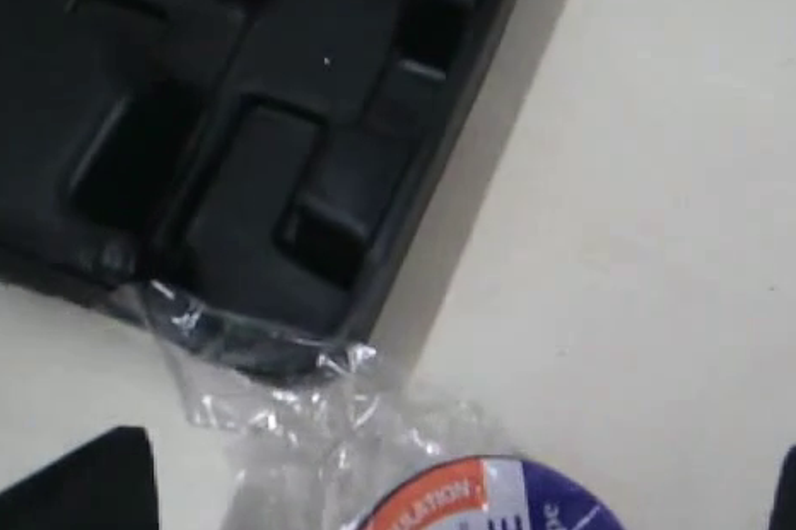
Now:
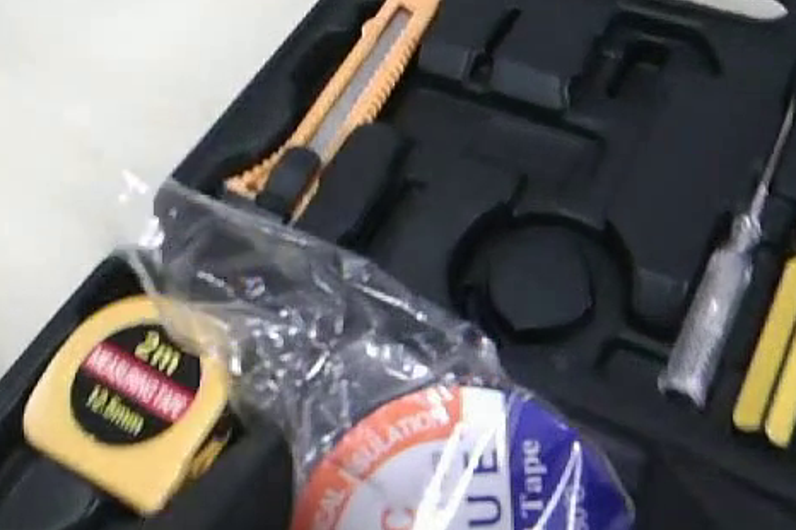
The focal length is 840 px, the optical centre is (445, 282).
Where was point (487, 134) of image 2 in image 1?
out of view
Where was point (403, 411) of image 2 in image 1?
moved
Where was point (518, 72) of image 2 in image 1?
out of view
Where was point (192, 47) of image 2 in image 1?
out of view
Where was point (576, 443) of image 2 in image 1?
moved
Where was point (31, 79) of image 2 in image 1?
out of view
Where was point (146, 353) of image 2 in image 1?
out of view
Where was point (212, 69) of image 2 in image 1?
out of view
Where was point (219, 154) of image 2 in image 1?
out of view
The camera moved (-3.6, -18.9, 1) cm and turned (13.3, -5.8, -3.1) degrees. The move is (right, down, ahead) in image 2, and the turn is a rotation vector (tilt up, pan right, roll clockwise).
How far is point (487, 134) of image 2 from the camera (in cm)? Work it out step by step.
Same point in image 1: out of view, so can't triangulate
Estimated depth ≈ 31.6 cm
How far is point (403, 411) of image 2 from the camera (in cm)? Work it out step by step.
Same point in image 1: it moved, so can't triangulate
Estimated depth ≈ 11.5 cm
